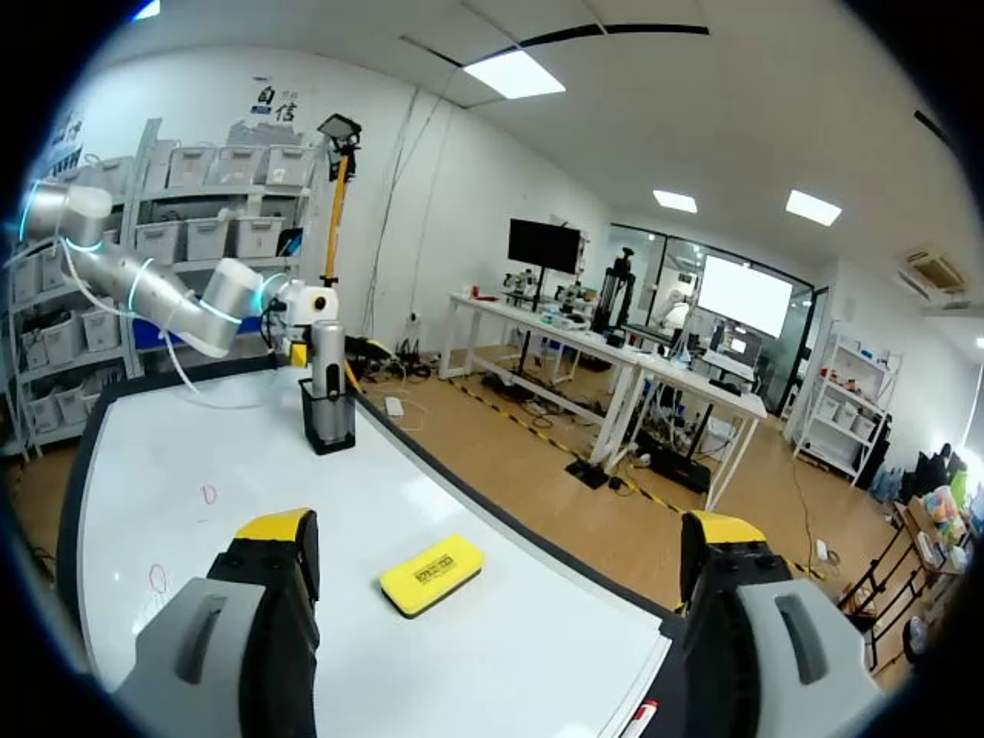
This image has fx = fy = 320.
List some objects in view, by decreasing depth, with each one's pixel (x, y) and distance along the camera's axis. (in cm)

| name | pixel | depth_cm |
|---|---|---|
| black monitor | [549, 246] | 237.3 |
| white desk | [726, 363] | 159.1 |
| white projection screen | [746, 295] | 152.0 |
| white desk | [749, 408] | 129.0 |
| gray storage bin | [257, 237] | 126.6 |
| yellow whiteboard eraser | [415, 585] | 25.2 |

